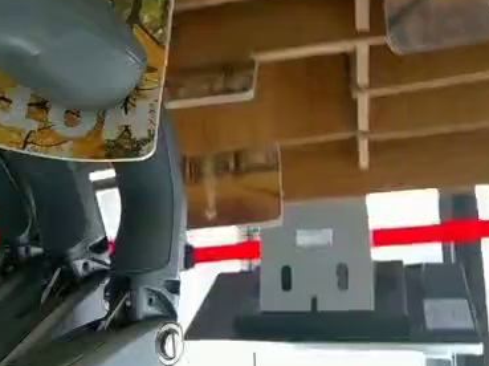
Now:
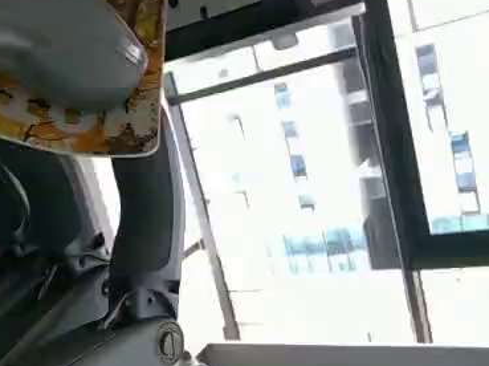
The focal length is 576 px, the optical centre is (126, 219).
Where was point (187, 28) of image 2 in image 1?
[295, 314]
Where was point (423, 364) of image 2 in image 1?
out of view
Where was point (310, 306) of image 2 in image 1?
out of view
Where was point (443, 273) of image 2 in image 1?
out of view
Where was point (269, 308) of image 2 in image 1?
out of view
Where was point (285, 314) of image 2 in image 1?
out of view
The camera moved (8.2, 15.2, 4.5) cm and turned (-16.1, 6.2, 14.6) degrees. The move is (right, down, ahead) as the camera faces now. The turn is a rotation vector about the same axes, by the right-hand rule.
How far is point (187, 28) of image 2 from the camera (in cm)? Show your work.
In image 1: (295, 314)
Lens distortion: small
Corrected for the turn = (295, 314) rotated by (16.1, -6.2, -14.6) degrees = (227, 115)
Disparity in y = 115 − 28 = 87 px
Pixels from centre = 115 − 219 = -104 px
Depth = (focal length × move down − pixels from centre × move ahead) / disparity = (576 × 15.2 − (-104) × 4.5) / 87 = (8755.2 − (-468)) / 87 = 9223.2 / 87 = 106.0 cm
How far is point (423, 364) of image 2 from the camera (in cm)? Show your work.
In image 1: out of view, so can't triangulate
Estimated depth ≈ 287.0 cm
